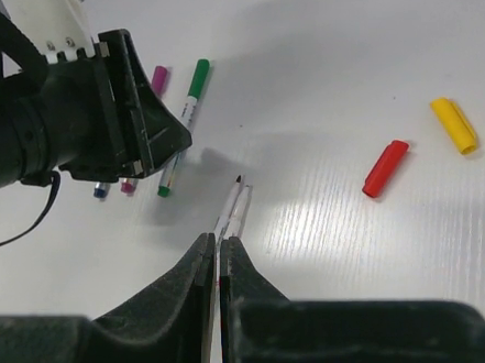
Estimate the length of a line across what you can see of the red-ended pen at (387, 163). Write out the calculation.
True size ≈ 4.2 cm
Opposite edges: (367, 194), (402, 141)
Apparent size = √((402 - 367)² + (194 - 141)²) = 64 px
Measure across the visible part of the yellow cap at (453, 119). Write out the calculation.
True size ≈ 4.2 cm
Opposite edges: (439, 98), (473, 151)
Apparent size = √((473 - 439)² + (151 - 98)²) = 63 px
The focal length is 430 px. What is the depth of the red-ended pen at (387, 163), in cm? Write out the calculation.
Depth = focal length · true size / apparent size = 430 · 4.2 / 64 = 28.2 cm
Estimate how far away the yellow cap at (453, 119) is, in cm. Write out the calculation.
Depth = focal length · true size / apparent size = 430 · 4.2 / 63 = 28.7 cm
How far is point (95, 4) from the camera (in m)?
0.589
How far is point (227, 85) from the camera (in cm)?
40.2
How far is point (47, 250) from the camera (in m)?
0.439
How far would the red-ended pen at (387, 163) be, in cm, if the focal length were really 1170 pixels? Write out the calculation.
Depth = focal length · true size / apparent size = 1170 · 4.2 / 64 = 76.8 cm
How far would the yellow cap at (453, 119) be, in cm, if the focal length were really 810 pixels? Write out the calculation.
Depth = focal length · true size / apparent size = 810 · 4.2 / 63 = 54.0 cm
